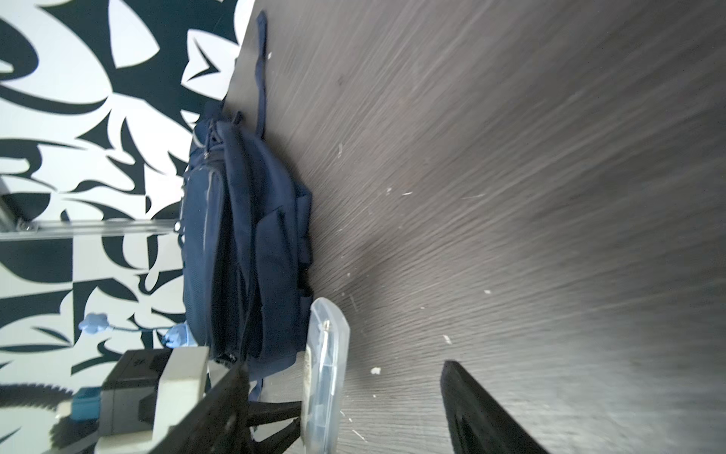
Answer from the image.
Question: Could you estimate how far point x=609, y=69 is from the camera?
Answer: 4.2 inches from the camera.

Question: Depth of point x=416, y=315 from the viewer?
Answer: About 7.4 inches from the camera.

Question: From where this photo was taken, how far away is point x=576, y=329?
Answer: Point x=576, y=329 sits about 4.7 inches away.

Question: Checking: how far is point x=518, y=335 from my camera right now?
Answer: About 5.4 inches.

